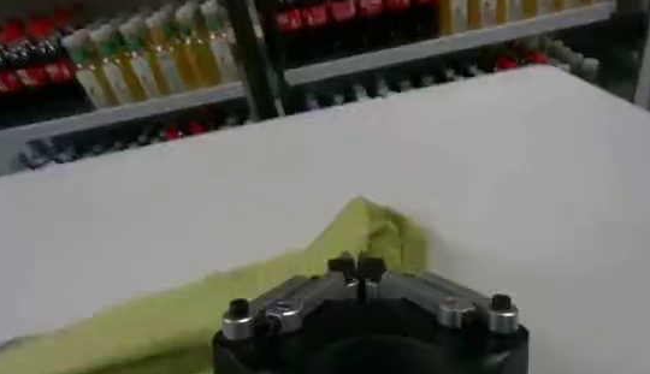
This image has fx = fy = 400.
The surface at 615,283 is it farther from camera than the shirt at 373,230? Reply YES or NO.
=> NO
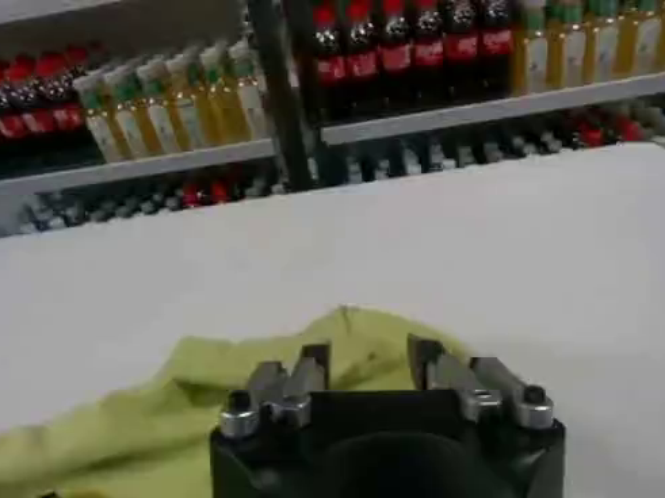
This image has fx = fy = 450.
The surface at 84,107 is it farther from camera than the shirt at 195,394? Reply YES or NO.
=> YES
